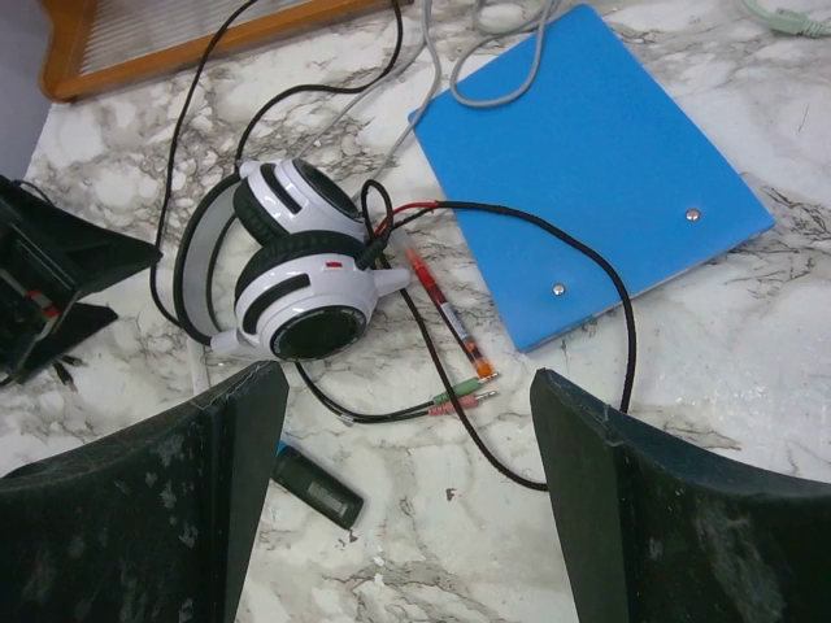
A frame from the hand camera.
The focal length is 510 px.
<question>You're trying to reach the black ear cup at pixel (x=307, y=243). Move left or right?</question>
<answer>left</answer>
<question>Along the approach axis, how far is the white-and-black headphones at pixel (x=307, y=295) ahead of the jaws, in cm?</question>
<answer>around 13.1 cm</answer>
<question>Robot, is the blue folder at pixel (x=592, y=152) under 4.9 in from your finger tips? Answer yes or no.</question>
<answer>no</answer>
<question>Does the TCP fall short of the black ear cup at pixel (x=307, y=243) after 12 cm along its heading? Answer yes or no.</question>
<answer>yes</answer>
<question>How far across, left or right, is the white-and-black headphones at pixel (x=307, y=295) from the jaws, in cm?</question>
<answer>6.3 cm to the left</answer>
